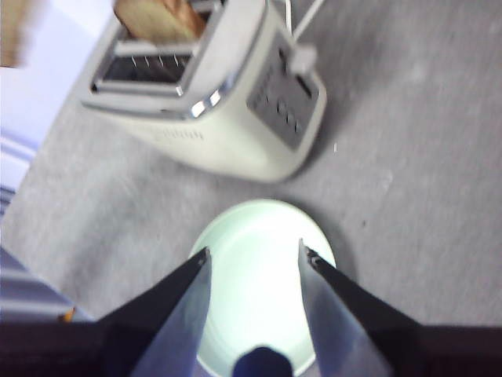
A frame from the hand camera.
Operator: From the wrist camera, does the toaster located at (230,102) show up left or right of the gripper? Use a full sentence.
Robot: Measured against the claw, the toaster located at (230,102) lies left.
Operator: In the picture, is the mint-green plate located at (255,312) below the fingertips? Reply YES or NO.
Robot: YES.
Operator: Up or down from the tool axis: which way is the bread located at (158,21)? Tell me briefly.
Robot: Go up.
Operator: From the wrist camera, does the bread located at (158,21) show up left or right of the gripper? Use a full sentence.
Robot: Measured against the claw, the bread located at (158,21) lies left.
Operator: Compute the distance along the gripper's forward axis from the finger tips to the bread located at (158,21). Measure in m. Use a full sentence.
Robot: The remaining forward travel before the fingers are even with the bread located at (158,21) is 0.302 m.
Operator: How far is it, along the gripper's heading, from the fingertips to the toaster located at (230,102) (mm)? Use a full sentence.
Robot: The forward offset of the toaster located at (230,102) from the gripper's fingertips along the gripper's pointing direction is 208 mm.
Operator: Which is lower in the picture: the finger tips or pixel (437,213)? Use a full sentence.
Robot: In the picture, the finger tips appear lower than pixel (437,213).
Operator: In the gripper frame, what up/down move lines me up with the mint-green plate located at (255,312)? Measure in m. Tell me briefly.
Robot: Shift 0.198 m down.
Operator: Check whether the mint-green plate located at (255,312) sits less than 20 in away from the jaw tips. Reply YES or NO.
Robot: YES.
